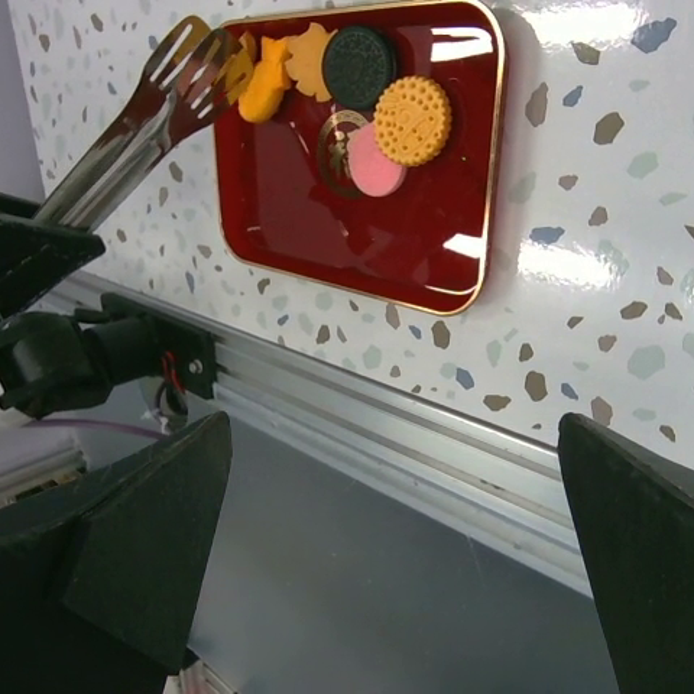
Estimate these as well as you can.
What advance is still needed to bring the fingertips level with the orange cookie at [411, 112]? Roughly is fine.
23 cm

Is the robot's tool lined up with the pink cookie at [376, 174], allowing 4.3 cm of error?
no

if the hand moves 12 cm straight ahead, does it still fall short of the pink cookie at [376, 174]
yes

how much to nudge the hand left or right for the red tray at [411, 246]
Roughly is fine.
right 1 cm

